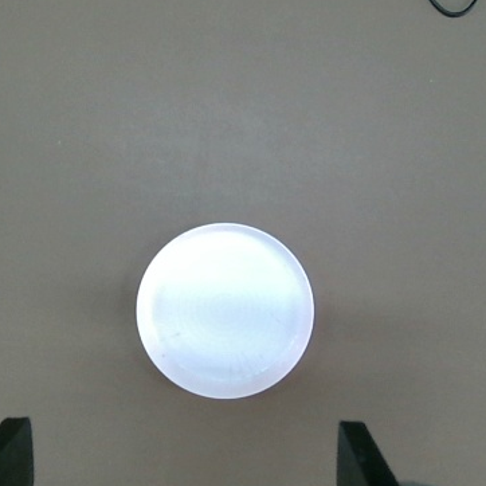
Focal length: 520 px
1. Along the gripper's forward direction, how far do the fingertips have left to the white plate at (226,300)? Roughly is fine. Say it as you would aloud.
Thirty-eight centimetres.
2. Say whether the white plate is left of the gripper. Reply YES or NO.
NO.
